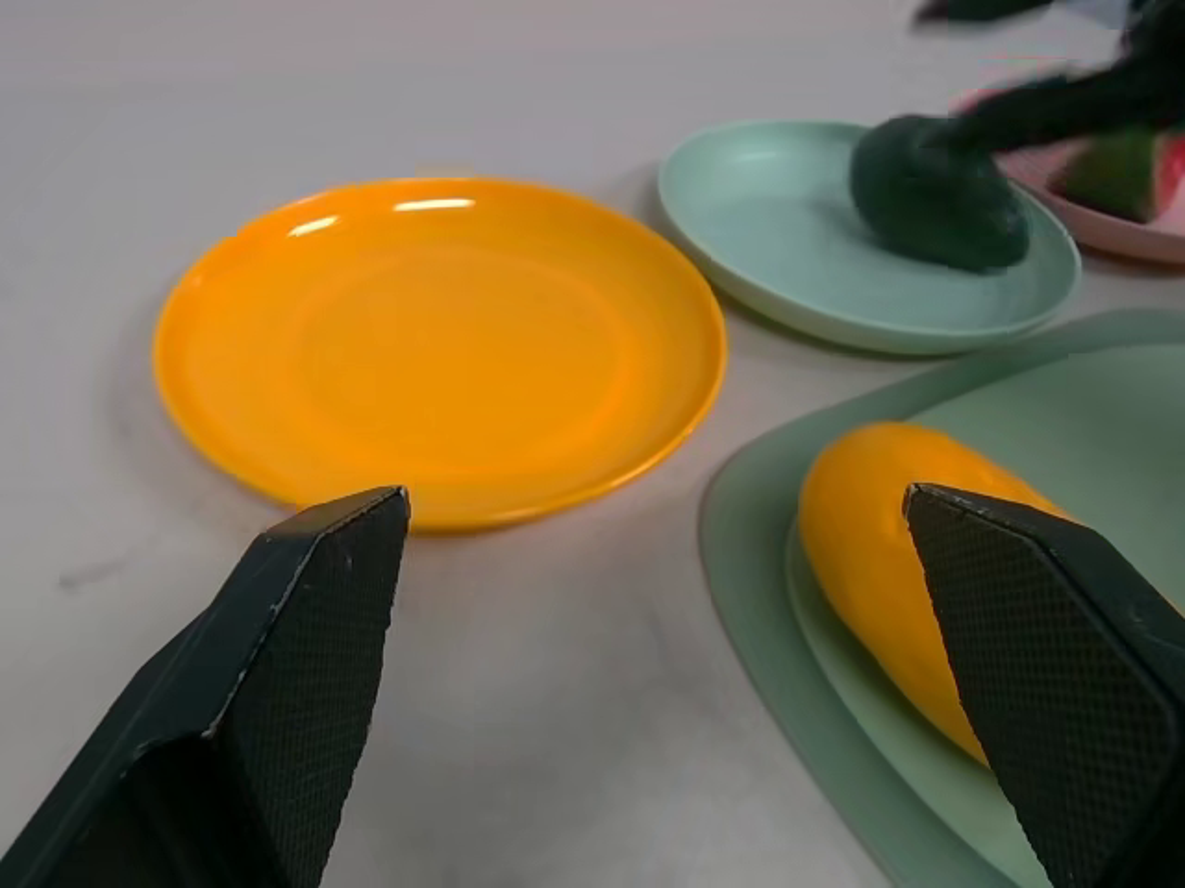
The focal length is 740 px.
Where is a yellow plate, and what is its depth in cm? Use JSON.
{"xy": [491, 346], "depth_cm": 27.1}
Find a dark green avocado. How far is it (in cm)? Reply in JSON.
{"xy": [939, 204], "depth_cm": 32.0}
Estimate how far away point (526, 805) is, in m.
0.16
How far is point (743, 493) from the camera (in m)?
0.23
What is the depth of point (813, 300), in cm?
31.1
